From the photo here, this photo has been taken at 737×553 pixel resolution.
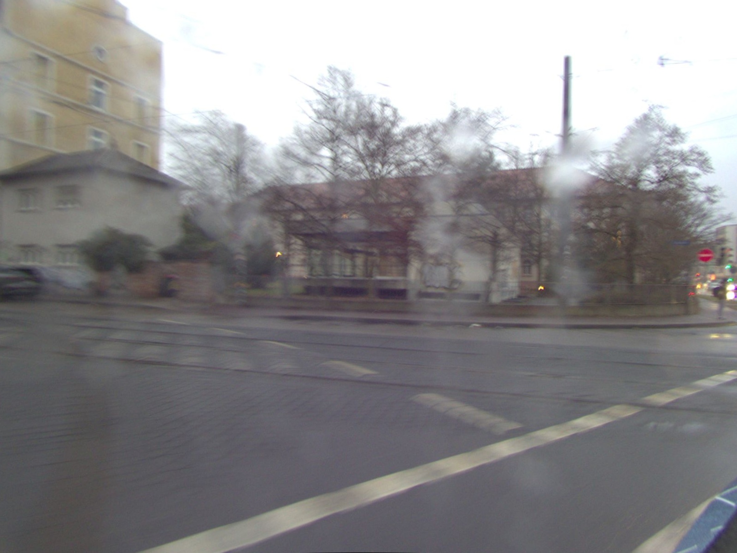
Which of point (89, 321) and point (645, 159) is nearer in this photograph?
point (89, 321)

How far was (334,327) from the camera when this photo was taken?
517 inches

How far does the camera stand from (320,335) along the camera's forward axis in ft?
36.8

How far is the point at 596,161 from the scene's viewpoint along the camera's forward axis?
828 inches

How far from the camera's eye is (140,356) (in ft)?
25.8

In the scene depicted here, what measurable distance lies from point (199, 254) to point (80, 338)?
48.8 ft

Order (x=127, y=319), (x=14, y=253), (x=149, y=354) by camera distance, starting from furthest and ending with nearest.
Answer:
1. (x=14, y=253)
2. (x=127, y=319)
3. (x=149, y=354)

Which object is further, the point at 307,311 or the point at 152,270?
the point at 152,270

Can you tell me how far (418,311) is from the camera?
17.5 metres

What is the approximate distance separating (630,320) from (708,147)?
8146 mm

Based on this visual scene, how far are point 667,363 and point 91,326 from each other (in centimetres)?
1330

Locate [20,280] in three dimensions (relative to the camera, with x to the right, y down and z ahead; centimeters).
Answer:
(-1561, 18, 2034)

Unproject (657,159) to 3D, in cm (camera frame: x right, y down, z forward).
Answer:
(1174, -458, 1870)

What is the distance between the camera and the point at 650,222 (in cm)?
2236

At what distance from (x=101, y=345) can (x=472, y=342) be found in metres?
7.80

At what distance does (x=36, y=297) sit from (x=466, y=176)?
68.0 feet

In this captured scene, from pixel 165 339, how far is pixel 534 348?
7.85 meters

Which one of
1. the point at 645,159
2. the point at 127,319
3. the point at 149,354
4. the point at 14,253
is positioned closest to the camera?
the point at 149,354

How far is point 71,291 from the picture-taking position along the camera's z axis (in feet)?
79.3

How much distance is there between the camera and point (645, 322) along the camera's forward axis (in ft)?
54.4

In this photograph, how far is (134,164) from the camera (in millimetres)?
26682

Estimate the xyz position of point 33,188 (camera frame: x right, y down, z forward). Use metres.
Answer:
(-19.08, -4.80, 25.72)

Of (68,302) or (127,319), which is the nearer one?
(127,319)
